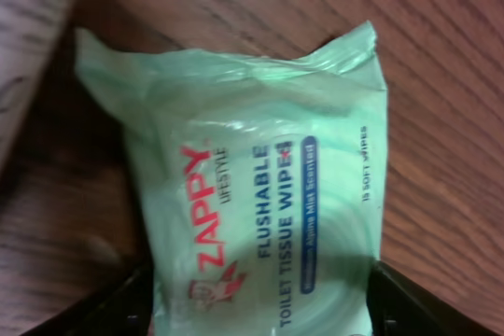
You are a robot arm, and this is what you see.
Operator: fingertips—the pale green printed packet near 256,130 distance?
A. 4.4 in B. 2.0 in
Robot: B.
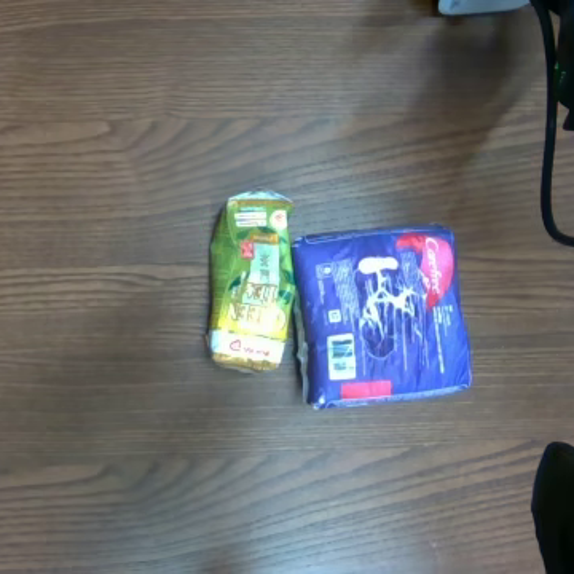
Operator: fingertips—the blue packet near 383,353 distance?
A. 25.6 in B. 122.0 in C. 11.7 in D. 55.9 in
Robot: C.
